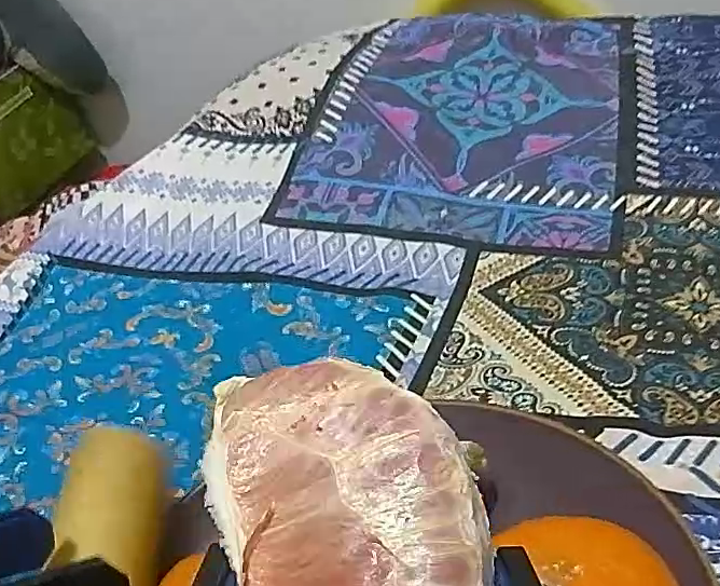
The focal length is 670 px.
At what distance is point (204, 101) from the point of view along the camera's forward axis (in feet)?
4.809

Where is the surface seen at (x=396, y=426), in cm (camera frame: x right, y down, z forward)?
(0.6, 2.3, 11.2)

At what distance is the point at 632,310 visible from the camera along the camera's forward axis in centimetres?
28.9

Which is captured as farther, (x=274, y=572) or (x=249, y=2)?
(x=249, y=2)

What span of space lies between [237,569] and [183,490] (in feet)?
0.491

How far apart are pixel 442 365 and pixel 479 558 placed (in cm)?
19.7

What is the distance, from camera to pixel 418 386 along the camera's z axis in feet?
0.927

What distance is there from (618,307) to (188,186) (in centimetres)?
28.0

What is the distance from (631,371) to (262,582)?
0.667 feet

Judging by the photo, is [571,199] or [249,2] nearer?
[571,199]

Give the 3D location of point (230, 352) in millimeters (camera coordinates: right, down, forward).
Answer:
(-63, 28, 320)

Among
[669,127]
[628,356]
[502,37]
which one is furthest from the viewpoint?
[502,37]

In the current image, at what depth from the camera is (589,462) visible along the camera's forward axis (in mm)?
191

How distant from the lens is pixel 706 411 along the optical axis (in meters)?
0.226

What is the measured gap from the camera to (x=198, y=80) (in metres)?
1.423

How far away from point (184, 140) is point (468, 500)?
39.9cm

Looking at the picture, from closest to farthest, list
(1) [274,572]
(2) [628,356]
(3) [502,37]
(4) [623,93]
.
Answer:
(1) [274,572]
(2) [628,356]
(4) [623,93]
(3) [502,37]

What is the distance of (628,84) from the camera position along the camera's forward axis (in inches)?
16.33

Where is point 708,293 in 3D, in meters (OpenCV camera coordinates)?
(0.166, -0.005, 0.290)

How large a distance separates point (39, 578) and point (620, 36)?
0.493 metres

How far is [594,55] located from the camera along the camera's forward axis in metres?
0.442

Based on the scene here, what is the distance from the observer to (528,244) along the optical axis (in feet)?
1.146

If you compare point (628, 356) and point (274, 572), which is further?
point (628, 356)
